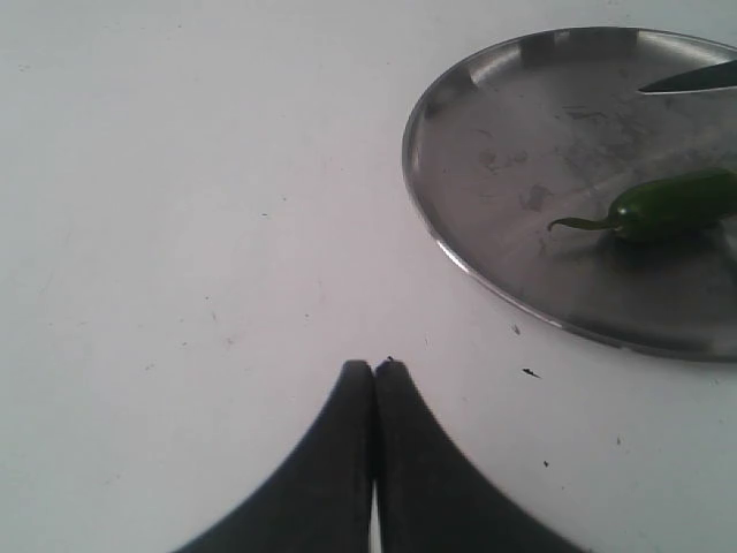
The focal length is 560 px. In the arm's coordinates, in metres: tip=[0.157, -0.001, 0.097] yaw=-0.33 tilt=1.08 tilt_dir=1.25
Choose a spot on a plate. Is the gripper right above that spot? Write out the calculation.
Plate: pixel (518, 151)
Going straight down, the gripper lands at: (378, 535)
Error right in the image ≈ 0.085 m
Error up in the image ≈ 0.207 m
Image right, in the arm's axes = (cos(yaw), sin(yaw)) = (cos(-0.33), sin(-0.33)) = (0.946, -0.324)
Image up, in the arm's axes = (-sin(yaw), cos(yaw)) = (0.324, 0.946)
Move = error right * image right + error up * image up = 0.085 * (0.946, -0.324) + 0.207 * (0.324, 0.946) = (0.147, 0.168) m
Target = tip + move = (0.157, -0.001) + (0.147, 0.168) = (0.304, 0.167) m
Distance to move = sqrt(0.147^2 + 0.168^2) = 0.223 m
Lined up (within 0.02 m)? 0.223 >= 0.02, so no
